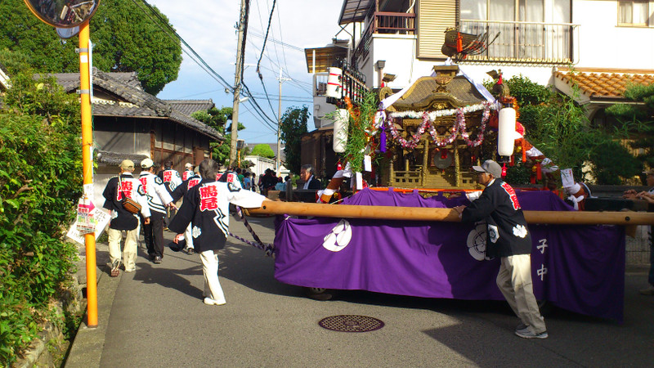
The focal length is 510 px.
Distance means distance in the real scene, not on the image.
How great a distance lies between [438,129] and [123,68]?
92.3 feet

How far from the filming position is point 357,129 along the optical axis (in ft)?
26.5

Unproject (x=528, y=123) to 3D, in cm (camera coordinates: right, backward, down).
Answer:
(533, -1350, -159)

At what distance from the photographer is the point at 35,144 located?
421 cm

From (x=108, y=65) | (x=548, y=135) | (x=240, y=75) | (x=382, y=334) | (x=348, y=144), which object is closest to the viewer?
(x=382, y=334)

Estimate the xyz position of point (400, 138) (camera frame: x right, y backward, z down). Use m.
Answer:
(1.24, -8.66, -0.77)

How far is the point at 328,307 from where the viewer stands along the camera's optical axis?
6.62 meters

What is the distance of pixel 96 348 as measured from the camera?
496 cm

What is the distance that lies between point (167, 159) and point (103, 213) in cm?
1375

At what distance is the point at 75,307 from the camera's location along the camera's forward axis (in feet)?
20.5

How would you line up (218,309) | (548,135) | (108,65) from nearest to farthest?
1. (218,309)
2. (548,135)
3. (108,65)

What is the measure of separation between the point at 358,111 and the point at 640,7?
13.0 m

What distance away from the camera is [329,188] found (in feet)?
28.2

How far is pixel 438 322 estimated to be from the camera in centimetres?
601

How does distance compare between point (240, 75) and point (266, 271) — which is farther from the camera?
point (240, 75)

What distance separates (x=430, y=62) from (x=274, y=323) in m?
11.9

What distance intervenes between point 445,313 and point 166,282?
14.5 feet

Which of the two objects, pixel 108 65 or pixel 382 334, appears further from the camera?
pixel 108 65

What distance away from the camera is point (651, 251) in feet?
24.8

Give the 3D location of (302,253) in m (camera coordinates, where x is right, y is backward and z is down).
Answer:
(-0.32, -6.75, 0.91)

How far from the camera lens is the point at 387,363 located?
15.4 ft

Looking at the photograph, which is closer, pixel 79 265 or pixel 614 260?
pixel 614 260

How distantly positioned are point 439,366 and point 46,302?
148 inches
